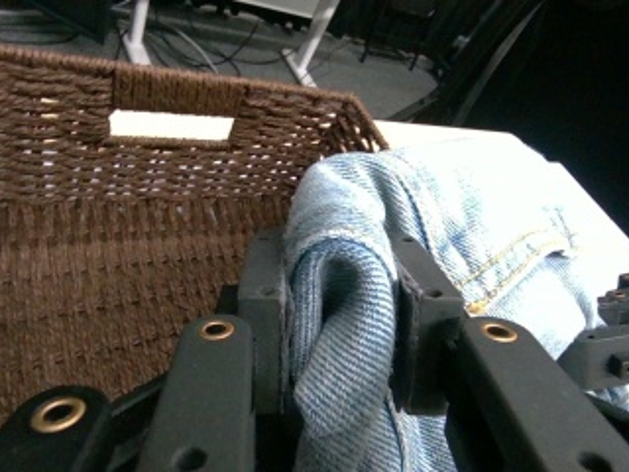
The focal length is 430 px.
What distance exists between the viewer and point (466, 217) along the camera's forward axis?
147 mm

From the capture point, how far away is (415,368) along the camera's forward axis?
0.268 feet

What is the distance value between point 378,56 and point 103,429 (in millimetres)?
2744

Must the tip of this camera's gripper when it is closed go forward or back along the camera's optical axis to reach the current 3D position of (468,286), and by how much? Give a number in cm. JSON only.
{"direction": "forward", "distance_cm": 2.3}

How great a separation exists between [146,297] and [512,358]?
24.8 cm

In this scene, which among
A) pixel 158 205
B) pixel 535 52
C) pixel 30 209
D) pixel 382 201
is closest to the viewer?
pixel 382 201

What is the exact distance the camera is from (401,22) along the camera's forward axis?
98.15 inches

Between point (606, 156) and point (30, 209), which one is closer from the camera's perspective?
point (30, 209)

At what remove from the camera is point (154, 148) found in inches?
10.90

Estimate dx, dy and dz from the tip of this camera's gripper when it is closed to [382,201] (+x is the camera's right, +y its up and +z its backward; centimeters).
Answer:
(1.4, 1.6, -0.8)

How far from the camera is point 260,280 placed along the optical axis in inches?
3.34

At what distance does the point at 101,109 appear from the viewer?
23.3cm

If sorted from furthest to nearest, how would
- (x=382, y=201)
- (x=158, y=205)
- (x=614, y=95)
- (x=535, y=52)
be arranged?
(x=535, y=52) → (x=614, y=95) → (x=158, y=205) → (x=382, y=201)

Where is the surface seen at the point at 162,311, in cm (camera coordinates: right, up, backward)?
(-9.9, -4.9, -27.0)

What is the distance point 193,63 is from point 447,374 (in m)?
1.79

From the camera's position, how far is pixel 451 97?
1.64 m

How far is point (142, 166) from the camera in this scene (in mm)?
284

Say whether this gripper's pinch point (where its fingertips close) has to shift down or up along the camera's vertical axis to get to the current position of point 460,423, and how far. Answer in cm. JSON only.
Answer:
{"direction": "down", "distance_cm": 2.6}

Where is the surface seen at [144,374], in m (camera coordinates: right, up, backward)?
(-0.099, -0.081, -0.242)

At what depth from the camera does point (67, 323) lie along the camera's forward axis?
9.40 inches

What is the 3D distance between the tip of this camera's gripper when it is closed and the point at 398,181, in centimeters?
3.1

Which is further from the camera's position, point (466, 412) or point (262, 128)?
point (262, 128)

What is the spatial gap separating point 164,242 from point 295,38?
6.970 ft

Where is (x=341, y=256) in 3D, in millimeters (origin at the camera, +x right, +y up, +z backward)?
(5, -4, -84)

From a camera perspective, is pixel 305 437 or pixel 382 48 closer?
pixel 305 437

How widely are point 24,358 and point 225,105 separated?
186mm

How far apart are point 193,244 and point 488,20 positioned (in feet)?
5.20
